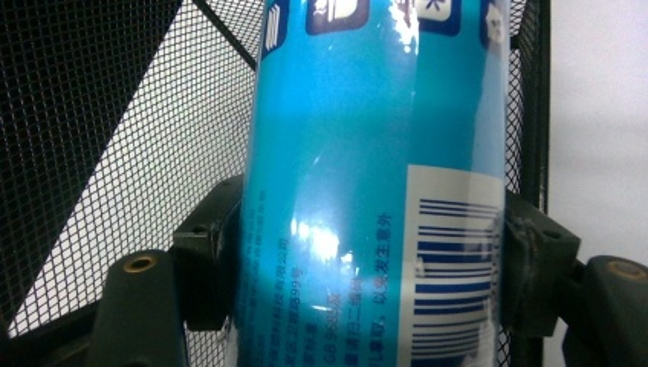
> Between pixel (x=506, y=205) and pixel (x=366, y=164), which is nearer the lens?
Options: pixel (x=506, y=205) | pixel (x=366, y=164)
pixel (x=366, y=164)
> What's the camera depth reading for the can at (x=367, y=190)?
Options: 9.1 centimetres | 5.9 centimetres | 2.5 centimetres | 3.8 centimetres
5.9 centimetres
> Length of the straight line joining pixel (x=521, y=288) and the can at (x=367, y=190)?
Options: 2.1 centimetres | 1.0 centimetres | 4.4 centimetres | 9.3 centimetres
4.4 centimetres
